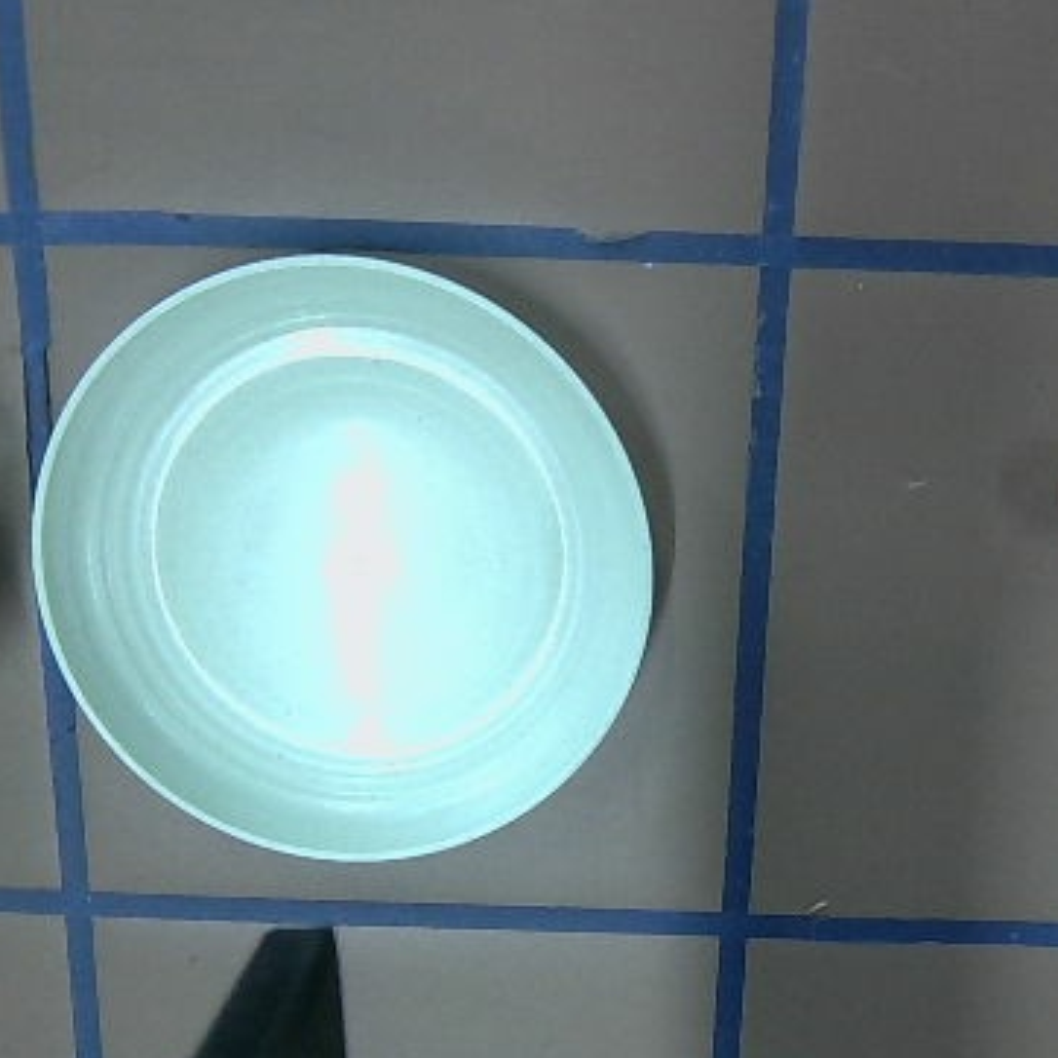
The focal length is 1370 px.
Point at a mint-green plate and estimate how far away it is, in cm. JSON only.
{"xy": [340, 527], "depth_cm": 45.1}
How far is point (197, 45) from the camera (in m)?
0.420
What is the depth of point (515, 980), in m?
0.502
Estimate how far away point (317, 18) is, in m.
0.418
